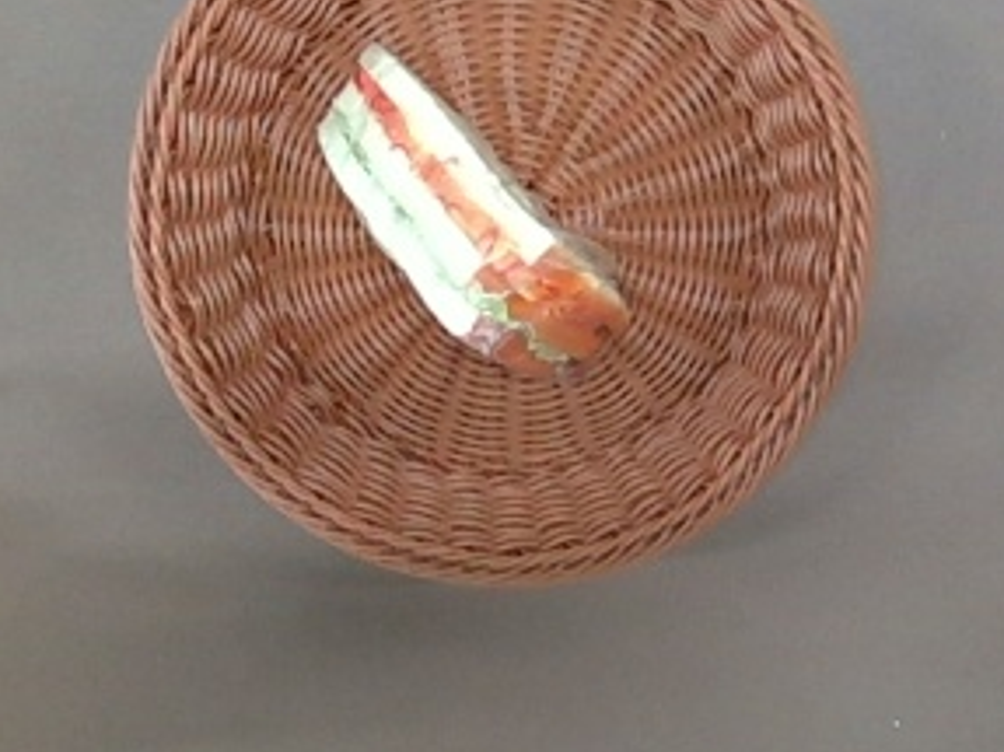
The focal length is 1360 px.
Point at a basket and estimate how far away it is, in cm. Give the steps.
Pixel: (638, 57)
Edges: (131, 209), (869, 209)
Apparent size = 869 - 131 = 738 px
Real size: about 29.0 cm
Distance = focal length * real size / apparent size = 1360 * 29.0 / 738 = 53.4 cm
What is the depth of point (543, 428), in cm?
59.9
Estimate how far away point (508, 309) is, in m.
0.470
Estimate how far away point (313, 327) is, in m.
0.589
